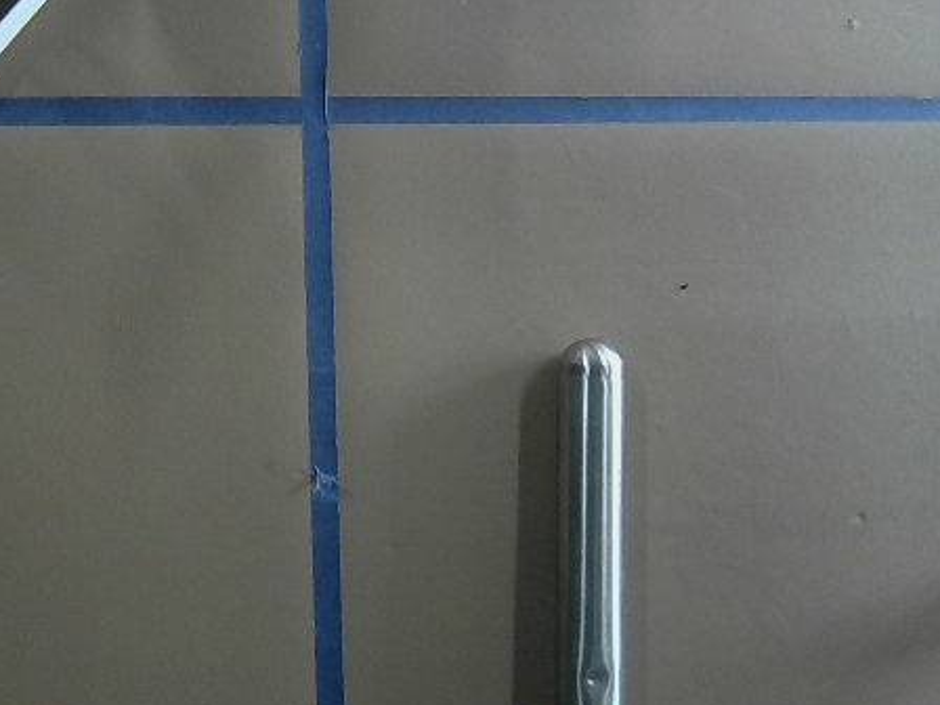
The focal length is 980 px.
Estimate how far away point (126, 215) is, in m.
0.34
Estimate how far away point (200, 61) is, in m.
0.34
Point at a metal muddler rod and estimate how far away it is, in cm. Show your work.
Location: (592, 368)
Edges: (563, 553), (622, 553)
Apparent span = 622 - 563 = 59 px
Real span ≈ 2.1 cm
Depth = focal length * real span / apparent span = 980 * 2.1 / 59 = 34.9 cm
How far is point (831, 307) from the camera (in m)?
0.38
